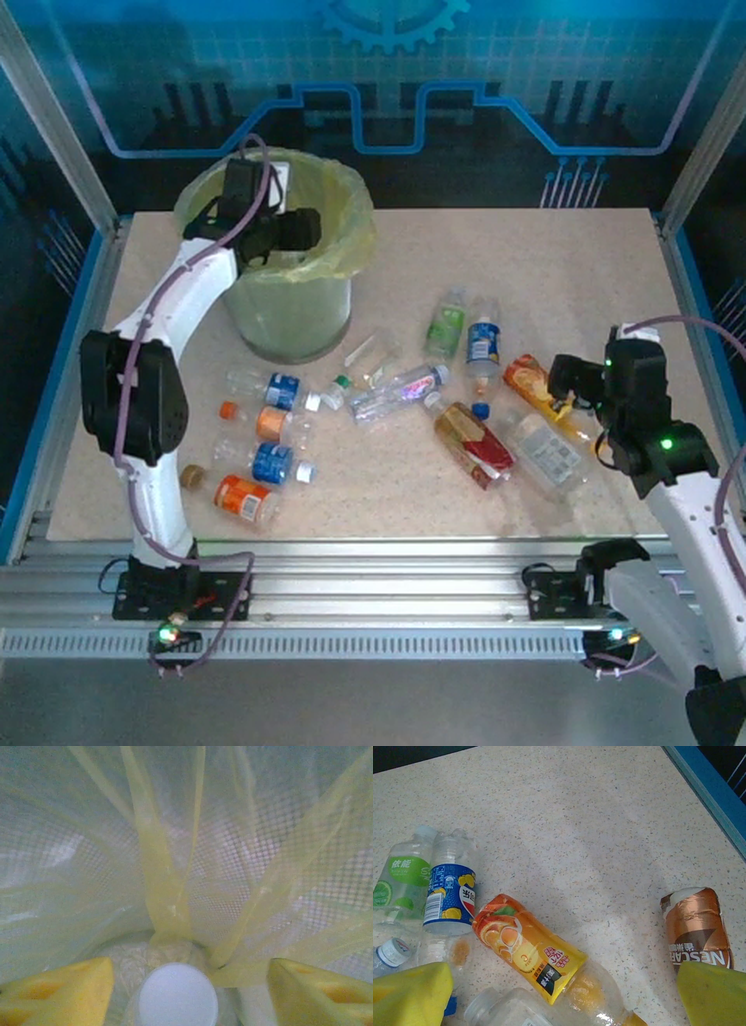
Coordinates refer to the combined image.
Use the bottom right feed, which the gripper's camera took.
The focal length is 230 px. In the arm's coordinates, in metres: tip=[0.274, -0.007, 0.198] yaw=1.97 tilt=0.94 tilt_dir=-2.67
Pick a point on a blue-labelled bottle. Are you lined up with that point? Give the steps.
Blue-labelled bottle: at (449, 891)
Where the gripper would land, going straight down: (579, 991)
Offset right in the image: about -0.152 m
Offset up in the image: about 0.111 m
Image right, in the arm's axes = (cos(yaw), sin(yaw)) = (cos(1.97), sin(1.97)) = (-0.389, 0.921)
Image up, in the arm's axes = (-sin(yaw), cos(yaw)) = (-0.921, -0.389)
Move = offset right * image right + offset up * image up = -0.152 * (-0.389, 0.921) + 0.111 * (-0.921, -0.389) = (-0.043, -0.183) m
Goal = tip + move = (0.274, -0.007) + (-0.043, -0.183) = (0.231, -0.190) m
Length of the move = sqrt((-0.043)^2 + (-0.183)^2) = 0.188 m
Lined up (within 0.02 m)? 0.188 >= 0.02, so no
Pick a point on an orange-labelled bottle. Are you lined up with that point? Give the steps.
Orange-labelled bottle: at (528, 949)
Where the gripper would land, going straight down: (579, 991)
Offset right in the image: about -0.050 m
Offset up in the image: about 0.038 m
Image right, in the arm's axes = (cos(yaw), sin(yaw)) = (cos(1.97), sin(1.97)) = (-0.389, 0.921)
Image up, in the arm's axes = (-sin(yaw), cos(yaw)) = (-0.921, -0.389)
Move = offset right * image right + offset up * image up = -0.050 * (-0.389, 0.921) + 0.038 * (-0.921, -0.389) = (-0.016, -0.061) m
Goal = tip + move = (0.274, -0.007) + (-0.016, -0.061) = (0.258, -0.068) m
Length of the move = sqrt((-0.016)^2 + (-0.061)^2) = 0.063 m
Lined up (within 0.02 m)? 0.063 >= 0.02, so no
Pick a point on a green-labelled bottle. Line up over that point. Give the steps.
Green-labelled bottle: at (399, 878)
Where the gripper would land, going straight down: (579, 991)
Offset right in the image: about -0.226 m
Offset up in the image: about 0.135 m
Image right, in the arm's axes = (cos(yaw), sin(yaw)) = (cos(1.97), sin(1.97)) = (-0.389, 0.921)
Image up, in the arm's axes = (-sin(yaw), cos(yaw)) = (-0.921, -0.389)
Move = offset right * image right + offset up * image up = -0.226 * (-0.389, 0.921) + 0.135 * (-0.921, -0.389) = (-0.036, -0.261) m
Goal = tip + move = (0.274, -0.007) + (-0.036, -0.261) = (0.238, -0.268) m
Length of the move = sqrt((-0.036)^2 + (-0.261)^2) = 0.263 m
Lined up before the move (within 0.02 m)? 0.263 >= 0.02, so no
